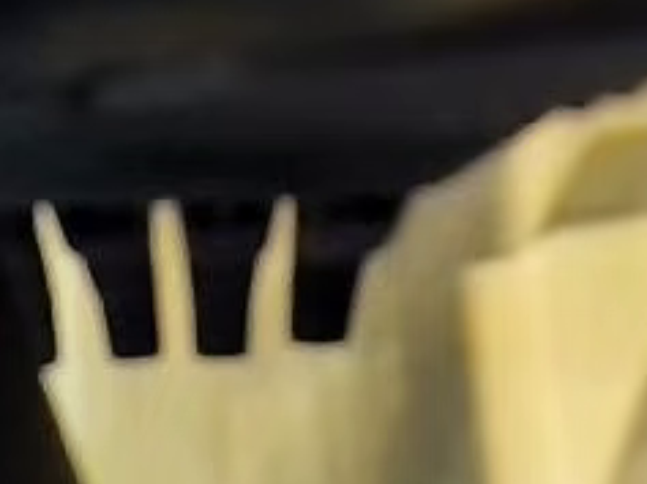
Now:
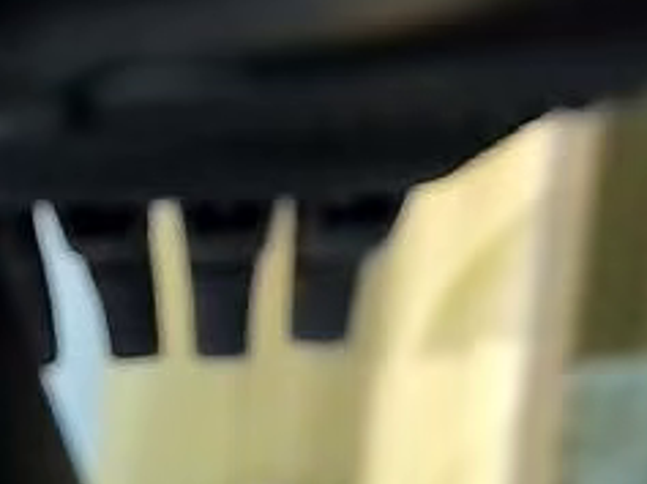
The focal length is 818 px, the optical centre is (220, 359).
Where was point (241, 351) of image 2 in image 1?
on the gripper
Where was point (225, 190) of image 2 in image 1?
on the gripper
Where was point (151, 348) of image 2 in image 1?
on the gripper
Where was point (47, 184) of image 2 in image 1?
on the gripper
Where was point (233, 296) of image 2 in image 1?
on the gripper
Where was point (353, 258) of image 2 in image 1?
on the gripper
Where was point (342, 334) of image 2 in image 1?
on the gripper
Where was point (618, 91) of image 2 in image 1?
on the gripper
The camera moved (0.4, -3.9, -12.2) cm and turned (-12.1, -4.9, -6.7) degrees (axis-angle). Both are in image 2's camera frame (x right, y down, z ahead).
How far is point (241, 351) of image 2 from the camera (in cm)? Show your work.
Same point in image 1: it moves with the camera, so can't triangulate
Depth by eye: about 13.8 cm
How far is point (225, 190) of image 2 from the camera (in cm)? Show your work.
Same point in image 1: it moves with the camera, so can't triangulate
Depth by eye: about 7.4 cm
